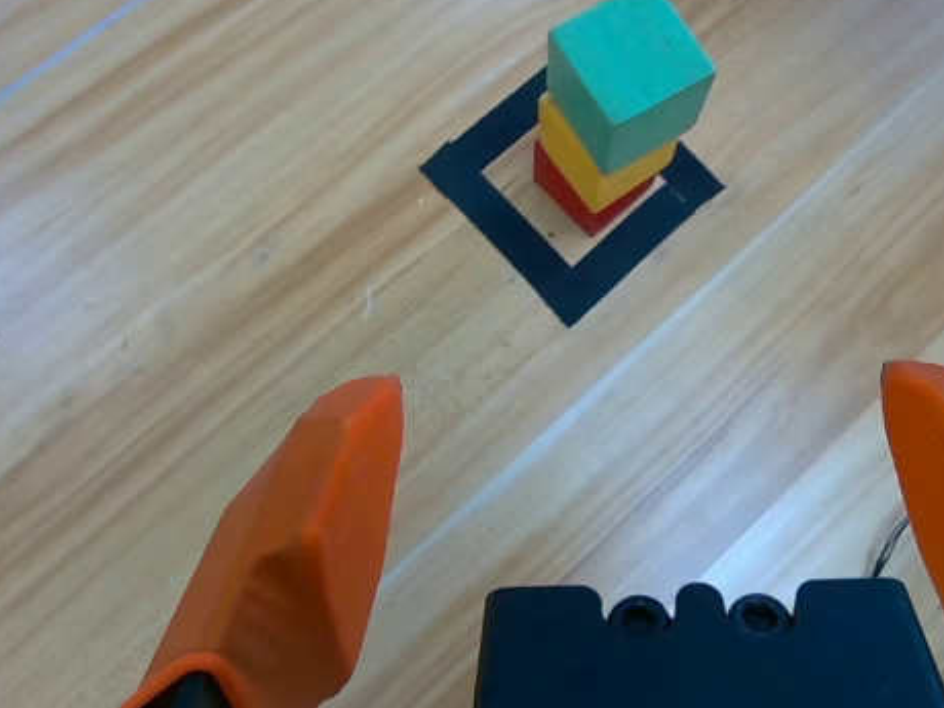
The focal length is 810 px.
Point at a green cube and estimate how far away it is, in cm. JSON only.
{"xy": [631, 74], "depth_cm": 26.3}
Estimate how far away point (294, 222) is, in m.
0.37
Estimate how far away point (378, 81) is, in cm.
38.2
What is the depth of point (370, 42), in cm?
38.6
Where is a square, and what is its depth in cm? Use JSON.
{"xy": [567, 286], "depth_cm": 36.9}
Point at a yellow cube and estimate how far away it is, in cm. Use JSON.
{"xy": [600, 187], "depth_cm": 31.2}
